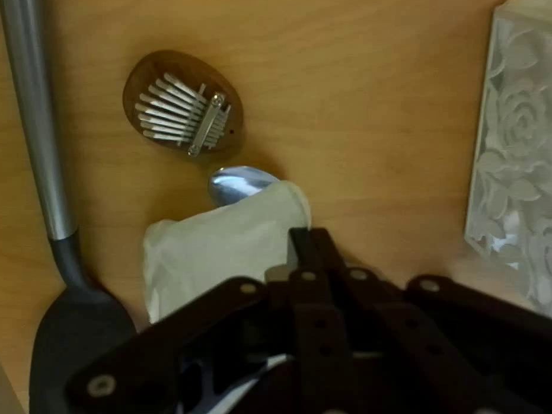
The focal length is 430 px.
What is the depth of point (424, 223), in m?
0.31
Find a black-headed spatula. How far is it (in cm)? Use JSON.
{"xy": [82, 337], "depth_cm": 34.2}
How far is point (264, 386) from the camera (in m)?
0.09
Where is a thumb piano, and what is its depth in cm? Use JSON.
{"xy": [182, 102], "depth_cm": 23.8}
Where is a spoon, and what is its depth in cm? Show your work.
Location: (233, 183)
Endpoints: (211, 193), (261, 170)
Apparent size = √((261 − 211)² + (193 − 170)²) = 55 px
Actual size ≈ 3.4 cm
Distance from the camera = focal length × actual size / apparent size = 430 × 3.4 / 55 = 26.6 cm
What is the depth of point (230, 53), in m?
0.25
